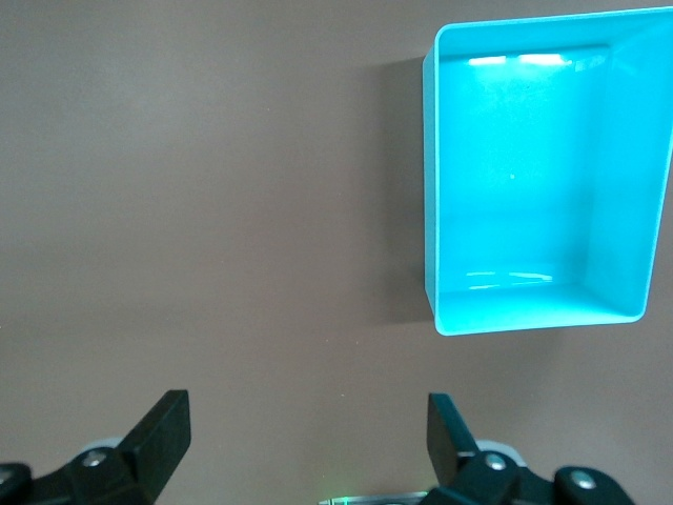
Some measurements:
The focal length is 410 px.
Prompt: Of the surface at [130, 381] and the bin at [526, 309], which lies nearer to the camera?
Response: the bin at [526, 309]

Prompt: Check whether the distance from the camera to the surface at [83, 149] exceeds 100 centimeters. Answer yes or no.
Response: no

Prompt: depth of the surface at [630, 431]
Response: 63 centimeters

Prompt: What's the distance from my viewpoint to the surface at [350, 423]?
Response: 62 centimeters

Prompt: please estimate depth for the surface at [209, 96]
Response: 48 centimeters

